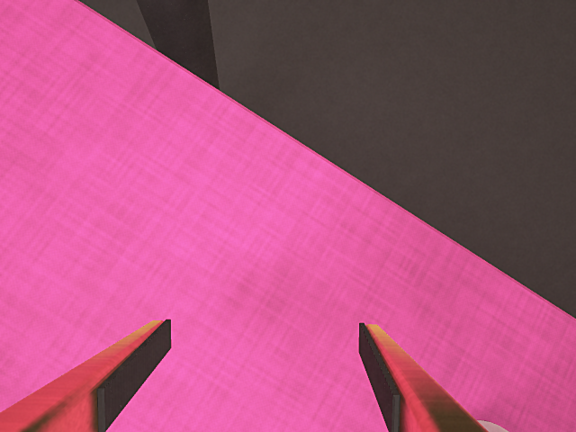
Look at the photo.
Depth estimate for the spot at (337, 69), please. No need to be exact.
~111 cm
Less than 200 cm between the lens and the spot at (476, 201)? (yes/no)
yes
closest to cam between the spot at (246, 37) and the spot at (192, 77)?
the spot at (192, 77)
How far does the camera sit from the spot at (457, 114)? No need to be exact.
~114 cm
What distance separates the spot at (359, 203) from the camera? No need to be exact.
~18 cm
